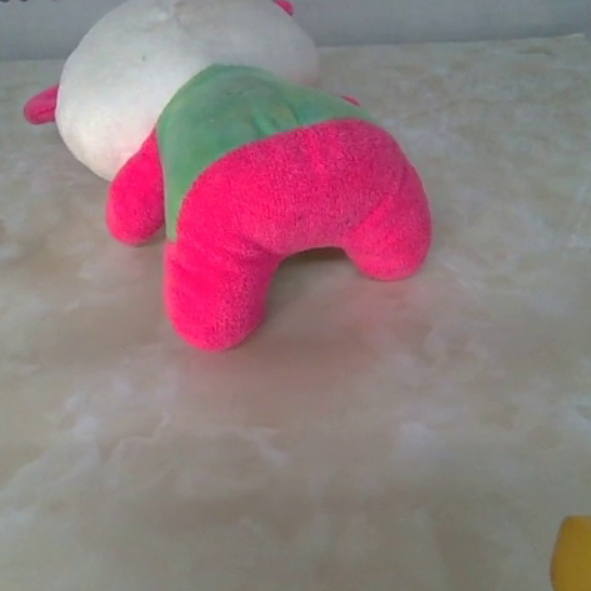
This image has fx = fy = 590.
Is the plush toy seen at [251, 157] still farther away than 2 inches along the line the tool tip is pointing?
Yes.
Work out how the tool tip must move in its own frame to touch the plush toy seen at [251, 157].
Left by 0.2 inches, then up by 1.6 inches, then forward by 4.7 inches.
